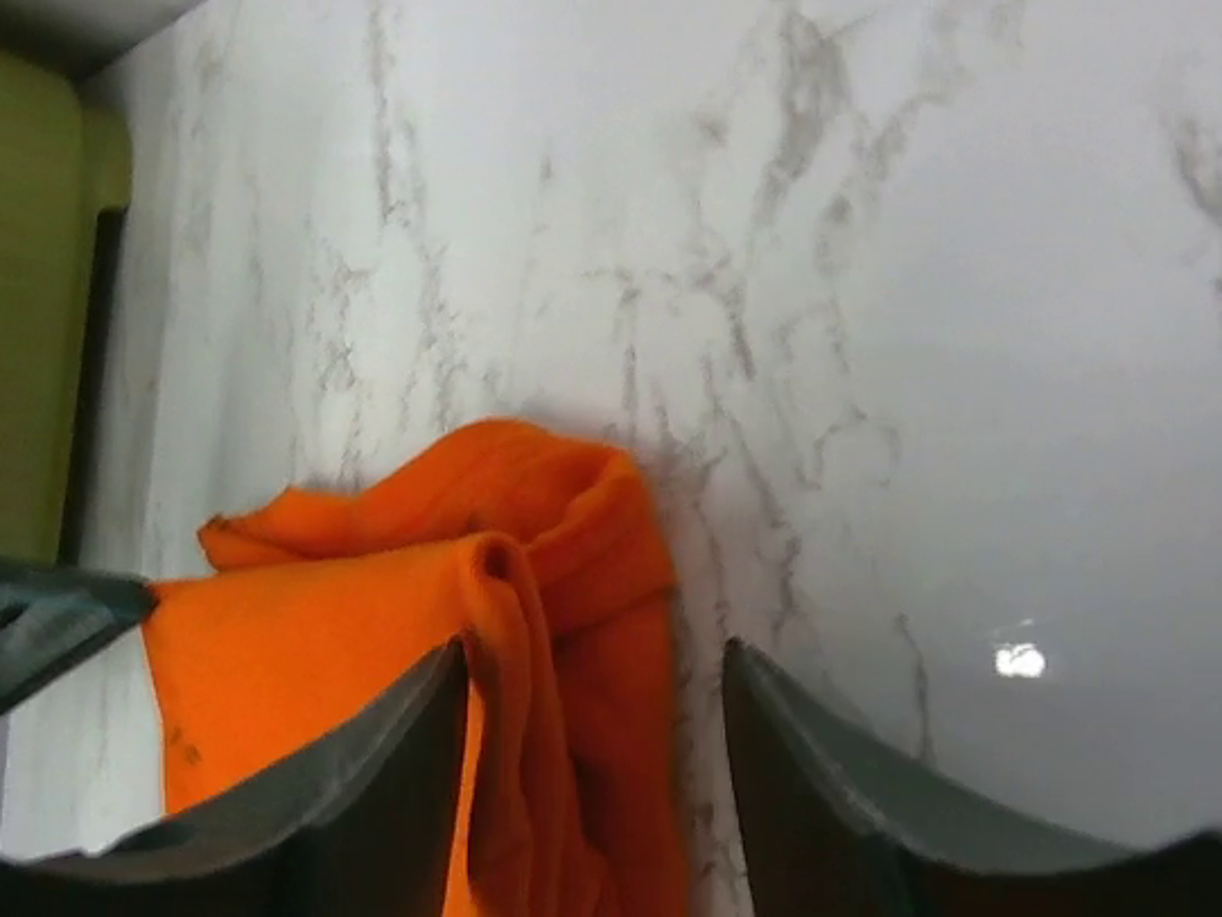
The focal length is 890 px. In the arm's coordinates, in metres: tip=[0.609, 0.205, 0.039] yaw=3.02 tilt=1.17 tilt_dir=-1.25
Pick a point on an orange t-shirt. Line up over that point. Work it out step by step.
Orange t-shirt: pixel (319, 656)
Spot straight below the gripper: (653, 666)
Error right in the picture ~ -0.082 m
Error up in the picture ~ 0.002 m
Picture right, in the arm's axes = (cos(yaw), sin(yaw)) = (cos(3.02), sin(3.02)) = (-0.993, 0.121)
Picture up, in the arm's axes = (-sin(yaw), cos(yaw)) = (-0.121, -0.993)
Move = error right * picture right + error up * picture up = -0.082 * (-0.993, 0.121) + 0.002 * (-0.121, -0.993) = (0.081, -0.012) m
Goal = tip + move = (0.609, 0.205) + (0.081, -0.012) = (0.690, 0.193) m
Distance to move = sqrt(0.081**2 + (-0.012)**2) = 0.082 m
Lined up before moving (within 0.02 m)? 0.082 >= 0.02, so no
